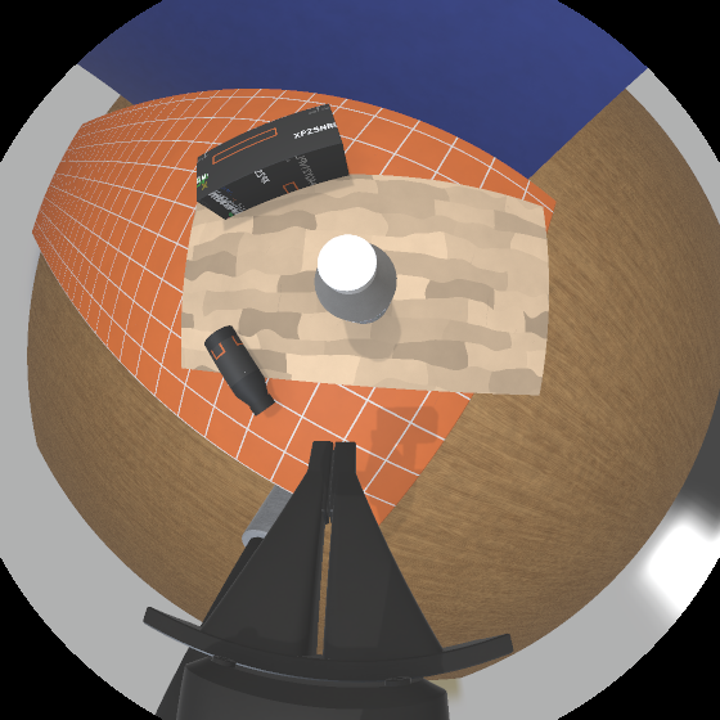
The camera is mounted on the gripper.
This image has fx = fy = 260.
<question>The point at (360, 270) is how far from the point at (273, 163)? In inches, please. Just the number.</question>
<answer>8.0</answer>
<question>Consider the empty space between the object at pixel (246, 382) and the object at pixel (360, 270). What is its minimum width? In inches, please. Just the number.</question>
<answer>4.6</answer>
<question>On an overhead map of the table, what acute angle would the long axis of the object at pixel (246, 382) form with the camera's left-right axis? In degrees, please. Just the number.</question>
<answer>55</answer>
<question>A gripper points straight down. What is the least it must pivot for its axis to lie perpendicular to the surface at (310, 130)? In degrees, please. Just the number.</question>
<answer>0</answer>
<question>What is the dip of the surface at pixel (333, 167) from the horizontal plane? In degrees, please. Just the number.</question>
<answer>90</answer>
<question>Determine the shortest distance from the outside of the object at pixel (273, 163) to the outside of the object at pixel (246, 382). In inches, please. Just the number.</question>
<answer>6.0</answer>
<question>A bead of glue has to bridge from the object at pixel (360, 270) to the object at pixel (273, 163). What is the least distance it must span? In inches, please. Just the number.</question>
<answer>5.3</answer>
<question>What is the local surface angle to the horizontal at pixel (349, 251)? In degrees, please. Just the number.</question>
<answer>0</answer>
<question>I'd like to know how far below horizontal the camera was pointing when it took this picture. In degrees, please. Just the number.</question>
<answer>82</answer>
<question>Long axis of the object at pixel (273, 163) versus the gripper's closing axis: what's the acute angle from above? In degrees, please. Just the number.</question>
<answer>14</answer>
